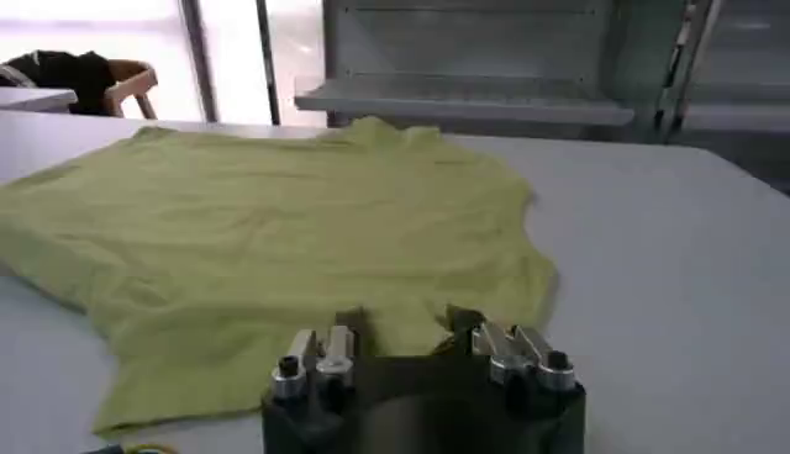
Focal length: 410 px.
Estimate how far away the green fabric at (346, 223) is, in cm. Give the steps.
Physical span ≈ 38.4 cm
Edge pixels: (75, 306), (513, 172)
Span in pixels = √((513 − 75)² + (306 − 172)²) = 458 px
Depth = focal length × physical span / span in pixels = 410 × 38.4 / 458 = 34.4 cm
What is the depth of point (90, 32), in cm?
185.9
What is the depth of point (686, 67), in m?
0.867
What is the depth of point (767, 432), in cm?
17.4
